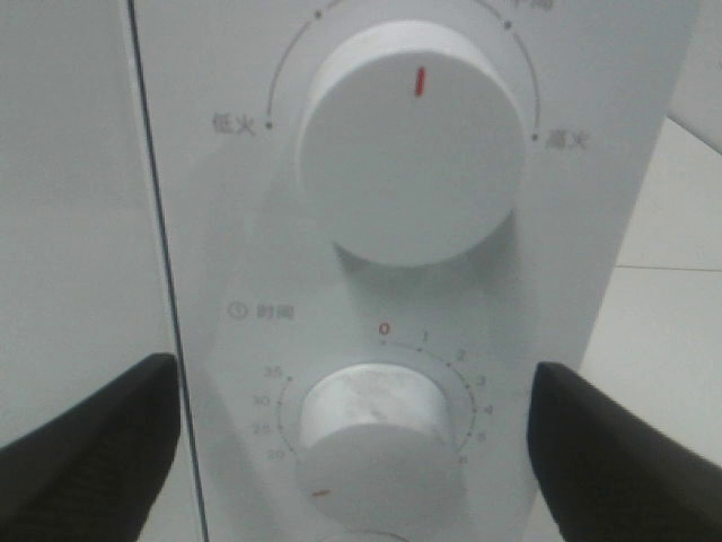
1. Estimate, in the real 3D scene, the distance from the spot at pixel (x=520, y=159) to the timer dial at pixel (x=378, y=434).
about 6.5 cm
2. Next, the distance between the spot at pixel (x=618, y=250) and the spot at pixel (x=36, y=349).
about 12.9 cm
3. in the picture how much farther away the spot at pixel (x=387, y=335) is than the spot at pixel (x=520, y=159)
about 3.9 cm
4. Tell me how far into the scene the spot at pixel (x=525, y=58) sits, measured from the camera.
about 9.7 cm
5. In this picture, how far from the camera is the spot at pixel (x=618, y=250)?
about 11.7 cm
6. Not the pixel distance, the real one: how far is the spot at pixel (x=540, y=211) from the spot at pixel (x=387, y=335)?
about 4.3 cm
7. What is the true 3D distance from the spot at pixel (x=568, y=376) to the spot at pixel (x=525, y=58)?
about 6.0 cm
